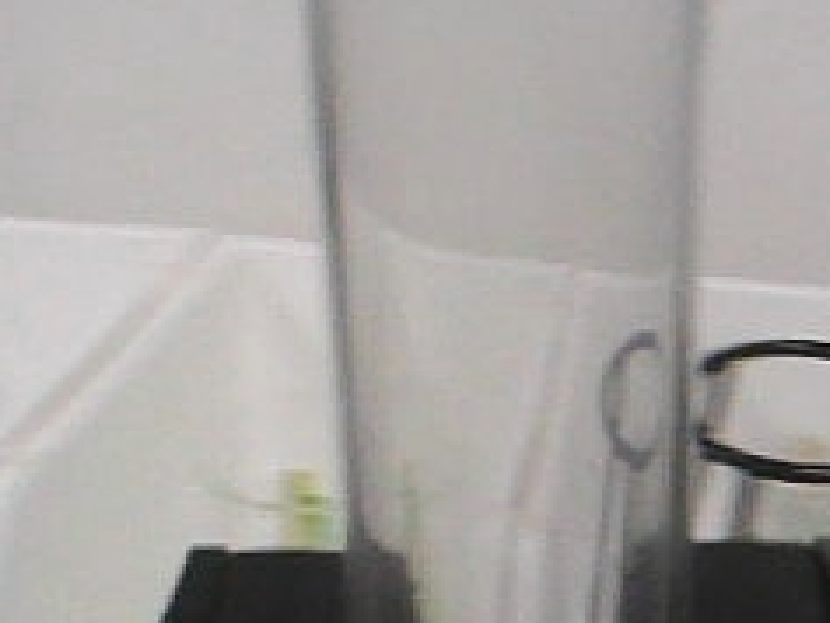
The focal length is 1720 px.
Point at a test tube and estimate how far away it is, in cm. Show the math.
Pixel: (499, 124)
Edge pixels: (334, 374), (688, 374)
Size in pixels = 688 − 334 = 354 px
Actual size ≈ 2.0 cm
Depth = focal length × actual size ÷ size in pixels = 1720 × 2.0 ÷ 354 = 9.7 cm
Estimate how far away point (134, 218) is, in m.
0.733
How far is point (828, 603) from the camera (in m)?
0.104
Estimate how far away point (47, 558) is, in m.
0.529
